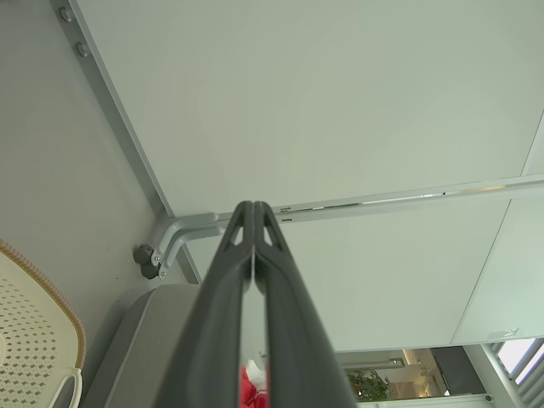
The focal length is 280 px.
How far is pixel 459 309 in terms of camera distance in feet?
4.401

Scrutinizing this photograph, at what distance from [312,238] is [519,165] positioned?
0.664m

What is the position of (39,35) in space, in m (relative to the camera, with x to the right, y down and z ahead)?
(-0.527, -0.384, 0.549)

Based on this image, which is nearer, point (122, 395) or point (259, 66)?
point (122, 395)

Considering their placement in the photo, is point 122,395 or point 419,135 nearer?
point 122,395

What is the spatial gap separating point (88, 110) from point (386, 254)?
43.70 inches

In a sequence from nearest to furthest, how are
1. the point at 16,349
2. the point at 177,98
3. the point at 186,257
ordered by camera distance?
1. the point at 16,349
2. the point at 177,98
3. the point at 186,257

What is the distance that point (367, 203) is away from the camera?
3.135 ft

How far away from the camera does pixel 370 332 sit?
1429 millimetres

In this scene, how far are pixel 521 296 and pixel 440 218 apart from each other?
69.8 centimetres

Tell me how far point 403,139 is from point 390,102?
124mm

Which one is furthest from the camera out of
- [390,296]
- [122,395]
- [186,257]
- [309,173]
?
[390,296]

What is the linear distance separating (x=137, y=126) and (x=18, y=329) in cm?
56.1

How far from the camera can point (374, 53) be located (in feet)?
2.200

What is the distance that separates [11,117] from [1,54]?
125mm

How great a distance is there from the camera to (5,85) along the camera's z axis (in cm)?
46.5

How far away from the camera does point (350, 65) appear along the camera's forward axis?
68.7cm

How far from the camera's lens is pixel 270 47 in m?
0.655

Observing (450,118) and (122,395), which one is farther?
(450,118)

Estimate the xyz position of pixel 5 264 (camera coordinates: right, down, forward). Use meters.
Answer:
(-0.359, 0.084, 0.332)

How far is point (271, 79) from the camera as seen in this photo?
702 mm

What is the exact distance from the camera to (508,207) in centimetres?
99.2

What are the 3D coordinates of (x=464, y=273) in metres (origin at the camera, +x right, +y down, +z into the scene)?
(0.774, 0.280, 1.189)
